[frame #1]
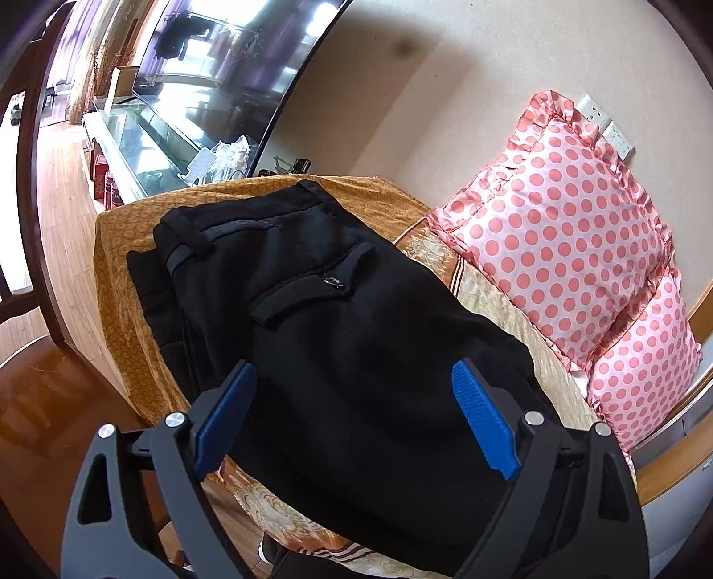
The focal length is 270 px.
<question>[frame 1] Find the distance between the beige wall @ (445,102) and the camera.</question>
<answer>The beige wall @ (445,102) has a depth from the camera of 20.2 inches.</answer>
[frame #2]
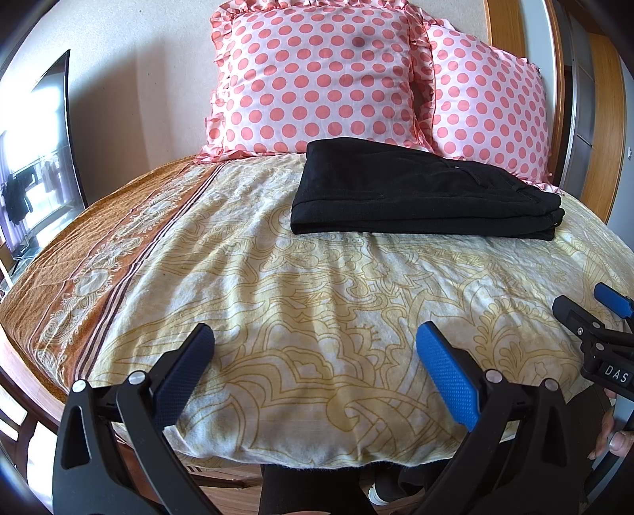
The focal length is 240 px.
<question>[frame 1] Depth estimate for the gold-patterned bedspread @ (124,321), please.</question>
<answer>Measured from the camera, the gold-patterned bedspread @ (124,321) is 7.0 inches away.</answer>
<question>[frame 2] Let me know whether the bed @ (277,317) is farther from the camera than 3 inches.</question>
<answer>yes</answer>
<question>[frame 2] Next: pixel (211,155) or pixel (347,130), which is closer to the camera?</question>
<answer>When pixel (211,155) and pixel (347,130) are compared by distance to the camera, the closer is pixel (347,130).</answer>
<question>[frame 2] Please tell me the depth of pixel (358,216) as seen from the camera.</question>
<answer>The depth at pixel (358,216) is 7.6 inches.</answer>
